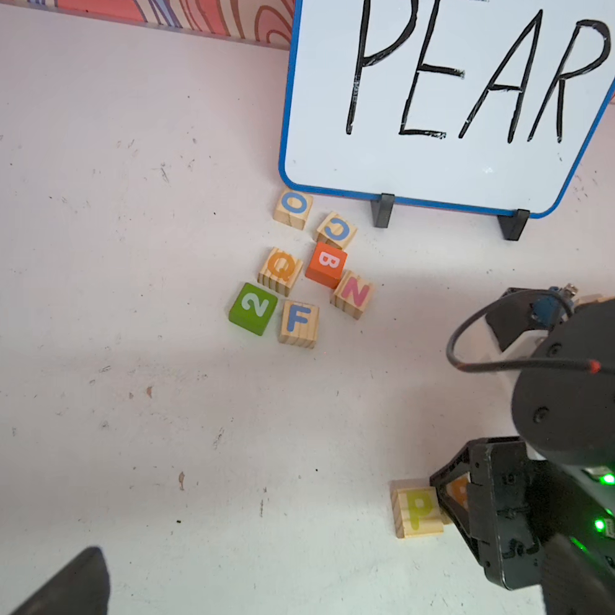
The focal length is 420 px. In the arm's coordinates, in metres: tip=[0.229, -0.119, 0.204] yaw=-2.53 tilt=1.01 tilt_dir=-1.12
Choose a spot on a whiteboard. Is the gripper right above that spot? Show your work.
Whiteboard: at (407, 121)
Going straight down, the gripper lands at: (229, 582)
Gap right in the image ~ 0.118 m
Gap up in the image ~ 0.337 m
Image right, in the arm's axes = (cos(yaw), sin(yaw)) = (cos(-2.53), sin(-2.53)) = (-0.819, -0.574)
Image up, in the arm's axes = (-sin(yaw), cos(yaw)) = (0.574, -0.819)
Move = gap right * image right + gap up * image up = 0.118 * (-0.819, -0.574) + 0.337 * (0.574, -0.819) = (0.097, -0.344) m
New position = tip + move = (0.229, -0.119) + (0.097, -0.344) = (0.326, -0.463) m
Length of the move = sqrt(0.097**2 + (-0.344)**2) = 0.357 m
Lined up (within 0.02 m)? 0.357 >= 0.02, so no
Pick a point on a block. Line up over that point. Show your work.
Block: at (250, 315)
Going straight down, the gripper lands at: (229, 582)
Gap right in the image ~ -0.001 m
Gap up in the image ~ 0.171 m
Image right, in the arm's axes = (cos(yaw), sin(yaw)) = (cos(-2.53), sin(-2.53)) = (-0.819, -0.574)
Image up, in the arm's axes = (-sin(yaw), cos(yaw)) = (0.574, -0.819)
Move = gap right * image right + gap up * image up = -0.001 * (-0.819, -0.574) + 0.171 * (0.574, -0.819) = (0.099, -0.139) m
New position = tip + move = (0.229, -0.119) + (0.099, -0.139) = (0.328, -0.258) m
Length of the move = sqrt(0.099**2 + (-0.139)**2) = 0.171 m
Lined up to begin with (within 0.02 m)? 0.171 >= 0.02, so no
